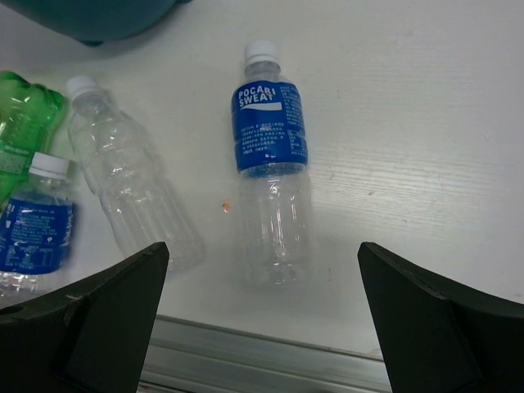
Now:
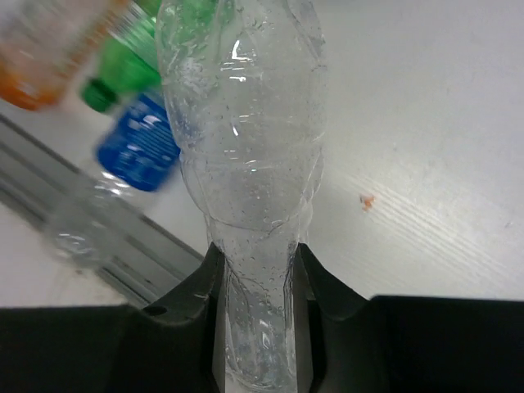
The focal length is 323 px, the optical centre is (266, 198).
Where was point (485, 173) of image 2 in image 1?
hidden
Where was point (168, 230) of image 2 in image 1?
hidden
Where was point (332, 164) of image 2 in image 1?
[188, 188]
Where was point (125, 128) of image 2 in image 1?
[3, 230]
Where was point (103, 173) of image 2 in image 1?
[15, 275]
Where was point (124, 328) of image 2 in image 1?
on the gripper
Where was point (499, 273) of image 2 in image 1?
[341, 217]
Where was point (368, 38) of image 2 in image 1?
[175, 84]
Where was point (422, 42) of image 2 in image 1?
[214, 71]
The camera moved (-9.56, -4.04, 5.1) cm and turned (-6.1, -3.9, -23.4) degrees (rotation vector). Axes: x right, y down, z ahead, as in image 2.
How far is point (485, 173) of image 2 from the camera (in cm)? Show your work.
Same point in image 1: hidden, so can't triangulate
Estimated depth ≈ 24.5 cm
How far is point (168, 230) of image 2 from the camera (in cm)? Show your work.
Same point in image 1: hidden, so can't triangulate
Estimated depth ≈ 31.2 cm
